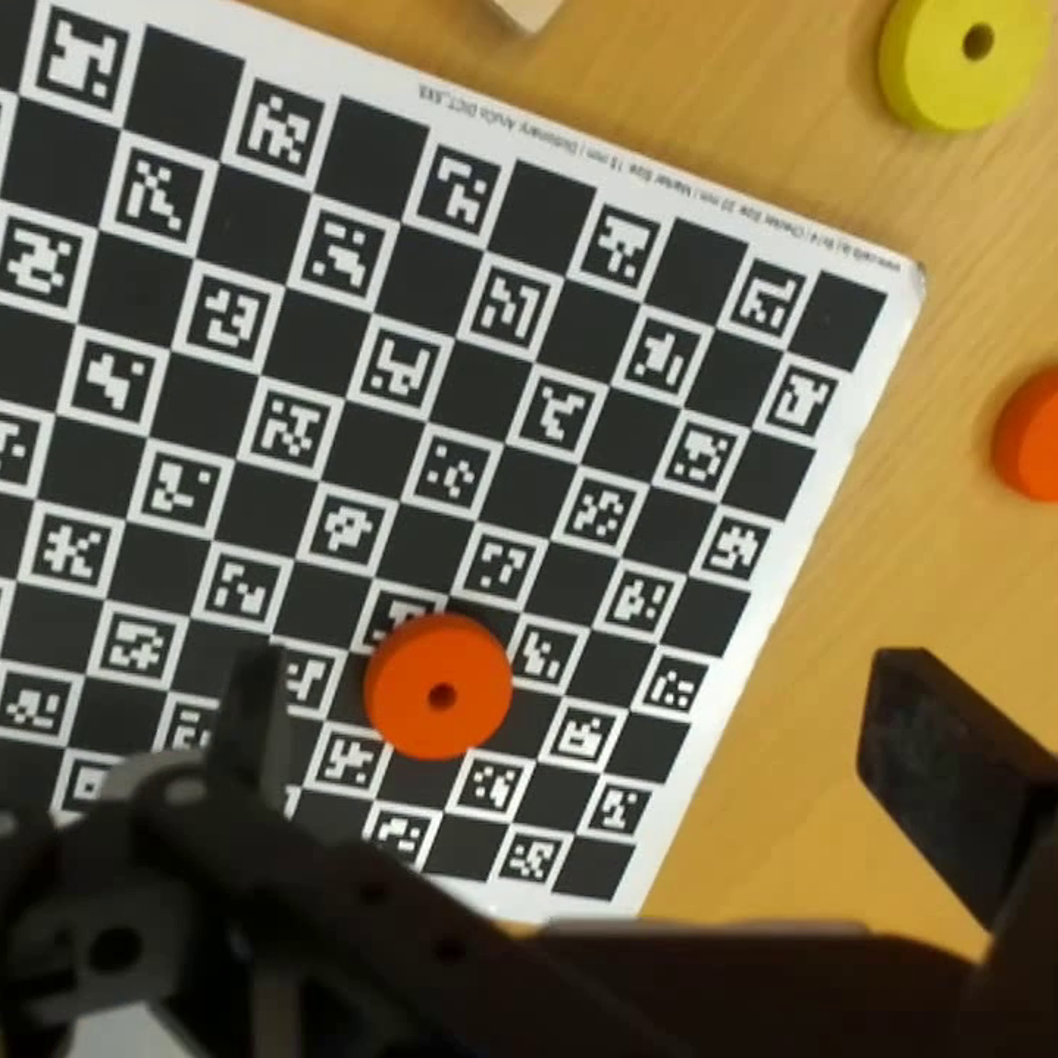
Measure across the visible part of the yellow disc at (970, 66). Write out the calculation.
Actual span ~ 3.6 cm
Opposite edges: (879, 66), (1039, 66)
Apparent span = 1039 - 879 = 160 px
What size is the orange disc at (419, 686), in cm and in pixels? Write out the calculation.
Actual span ~ 3.6 cm
Opposite edges: (365, 686), (510, 686)
Apparent span = 510 - 365 = 145 px
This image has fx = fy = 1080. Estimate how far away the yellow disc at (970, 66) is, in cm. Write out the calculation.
Depth = focal length * actual span / apparent span = 1080 * 3.6 / 160 = 24.3 cm
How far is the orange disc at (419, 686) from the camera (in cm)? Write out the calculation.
Depth = focal length * actual span / apparent span = 1080 * 3.6 / 145 = 26.8 cm
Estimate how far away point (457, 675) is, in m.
0.262
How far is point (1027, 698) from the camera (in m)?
0.337
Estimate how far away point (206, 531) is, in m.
0.248
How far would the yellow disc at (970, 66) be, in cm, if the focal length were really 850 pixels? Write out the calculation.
Depth = focal length * actual span / apparent span = 850 * 3.6 / 160 = 19.1 cm
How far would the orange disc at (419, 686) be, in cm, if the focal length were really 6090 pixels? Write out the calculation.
Depth = focal length * actual span / apparent span = 6090 * 3.6 / 145 = 151.2 cm
